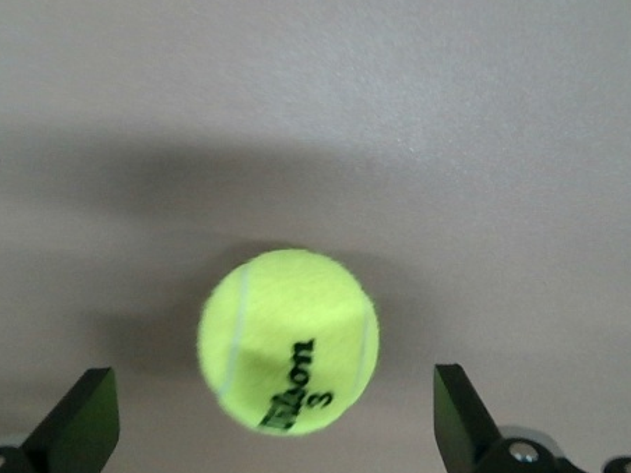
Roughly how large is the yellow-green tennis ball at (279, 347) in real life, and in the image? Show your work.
Actual span ≈ 6.8 cm
Edge pixels: (211, 387), (367, 297)
Span in pixels = sqrt((367 - 211)^2 + (387 - 297)^2) = 180 px
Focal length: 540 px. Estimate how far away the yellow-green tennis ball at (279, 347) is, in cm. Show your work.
Depth = focal length * actual span / span in pixels = 540 * 6.8 / 180 = 20.4 cm
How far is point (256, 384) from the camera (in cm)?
19.2
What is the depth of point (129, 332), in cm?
23.9
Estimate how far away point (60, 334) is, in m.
0.237
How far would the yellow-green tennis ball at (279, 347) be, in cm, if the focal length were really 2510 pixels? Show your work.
Depth = focal length * actual span / span in pixels = 2510 * 6.8 / 180 = 94.8 cm
